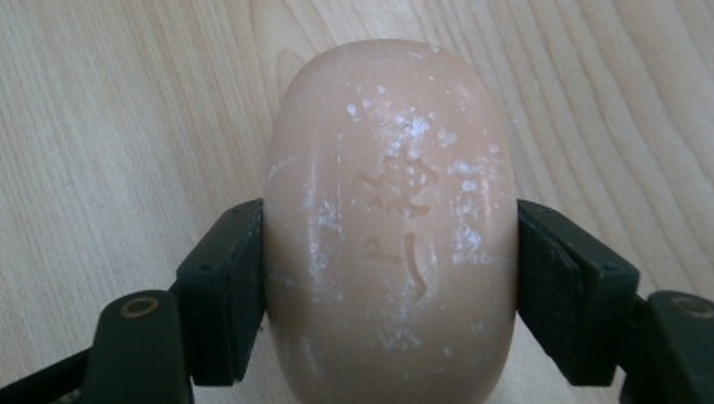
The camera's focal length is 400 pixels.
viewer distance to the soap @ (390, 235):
8 cm
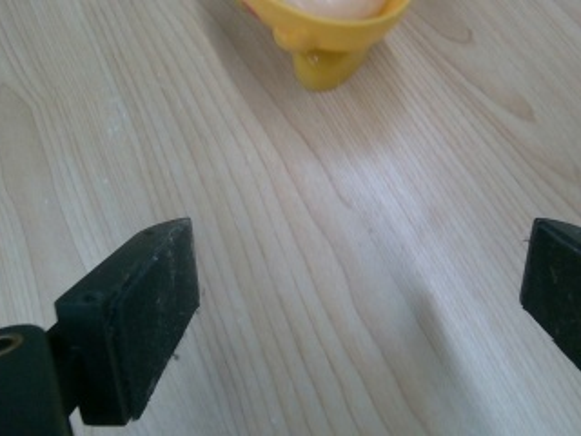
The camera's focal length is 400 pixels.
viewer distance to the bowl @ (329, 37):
15 cm
